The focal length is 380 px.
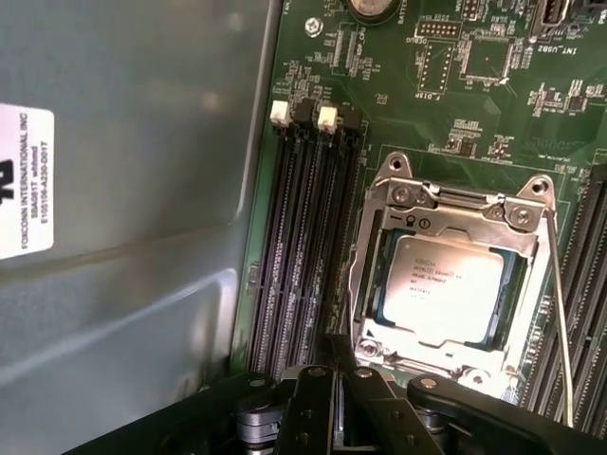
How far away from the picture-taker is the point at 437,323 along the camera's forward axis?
0.15 m

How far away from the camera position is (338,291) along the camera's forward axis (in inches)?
6.74

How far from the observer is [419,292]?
0.509 ft

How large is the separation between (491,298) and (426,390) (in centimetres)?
6.0

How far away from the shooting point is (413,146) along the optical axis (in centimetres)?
15.6

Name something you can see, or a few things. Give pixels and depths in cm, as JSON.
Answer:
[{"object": "cpu", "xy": [446, 289], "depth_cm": 15.2}, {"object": "grey case wall", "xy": [124, 190], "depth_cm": 10.2}, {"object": "green motherboard", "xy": [455, 85], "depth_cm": 14.9}]

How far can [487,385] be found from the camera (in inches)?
6.17

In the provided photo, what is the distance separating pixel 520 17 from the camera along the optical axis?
0.14m

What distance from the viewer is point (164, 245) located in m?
0.13

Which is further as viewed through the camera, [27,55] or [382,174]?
[382,174]

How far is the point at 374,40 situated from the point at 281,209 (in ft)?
0.27

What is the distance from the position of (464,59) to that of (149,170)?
4.95 inches

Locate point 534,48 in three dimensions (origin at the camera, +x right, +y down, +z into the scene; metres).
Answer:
(0.087, -0.069, 0.140)

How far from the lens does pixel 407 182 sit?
0.507 ft

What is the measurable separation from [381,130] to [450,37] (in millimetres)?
44

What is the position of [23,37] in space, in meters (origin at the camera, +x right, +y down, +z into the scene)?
(-0.052, -0.036, 0.069)

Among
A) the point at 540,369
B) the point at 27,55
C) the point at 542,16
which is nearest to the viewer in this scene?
the point at 27,55
